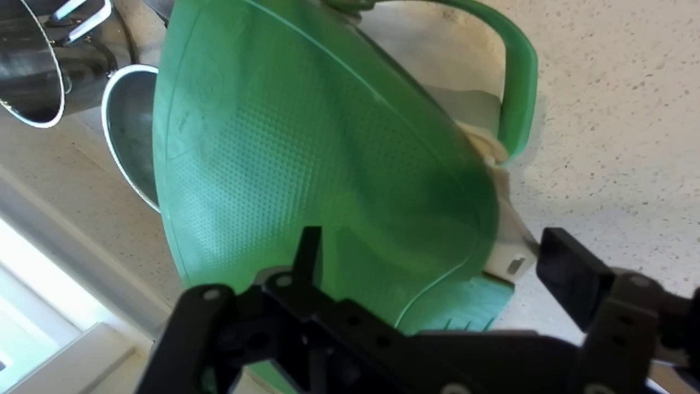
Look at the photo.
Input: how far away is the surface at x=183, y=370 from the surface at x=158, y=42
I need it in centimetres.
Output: approx. 50.6 cm
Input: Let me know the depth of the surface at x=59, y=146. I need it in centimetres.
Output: approx. 64.9 cm
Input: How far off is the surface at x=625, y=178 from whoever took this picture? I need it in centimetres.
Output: approx. 34.2 cm
